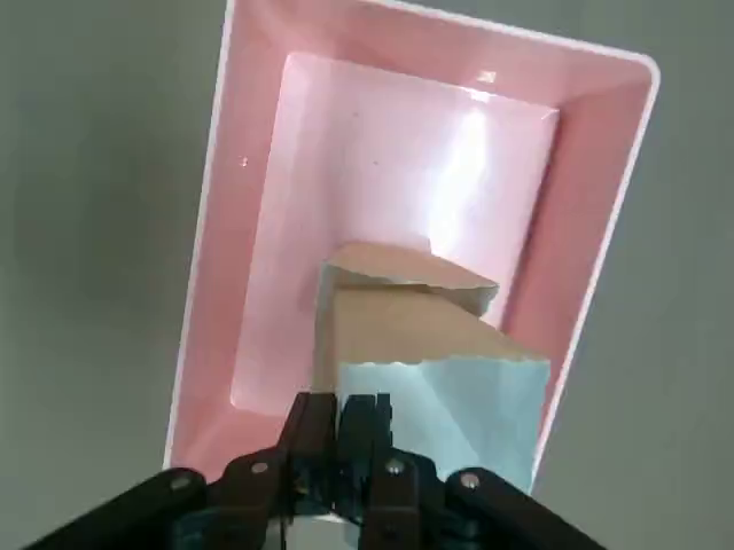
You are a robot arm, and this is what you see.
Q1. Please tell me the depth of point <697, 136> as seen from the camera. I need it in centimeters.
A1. Its depth is about 33.8 cm.

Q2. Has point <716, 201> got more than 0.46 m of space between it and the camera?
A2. no

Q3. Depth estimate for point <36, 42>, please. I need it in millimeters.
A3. It's 339 mm away.

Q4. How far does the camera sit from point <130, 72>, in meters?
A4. About 0.341 m from the camera.

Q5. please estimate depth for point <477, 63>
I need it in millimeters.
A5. Looks like 288 mm.

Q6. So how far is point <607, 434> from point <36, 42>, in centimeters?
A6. I'd say 56.5 cm.

